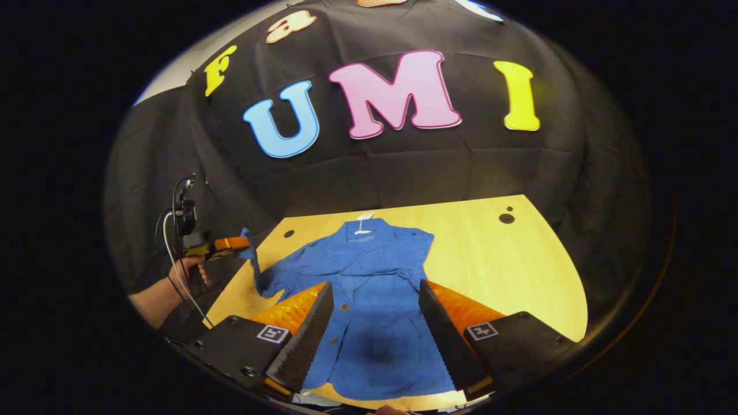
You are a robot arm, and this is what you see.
[request] i need the depth for the blue button-up shirt
No need to be exact. It may not be in the frame, in which case answer 'unknown'.
[reply] 45cm
[request] Can the camera see the sleeve right now? Return a boolean.
[reply] true
[request] Which of the surface at 308,274 or the yellow table seen at 507,270 is the shorter distance from the camera? It may not be in the frame, in which case answer 'unknown'.
[reply] the yellow table seen at 507,270
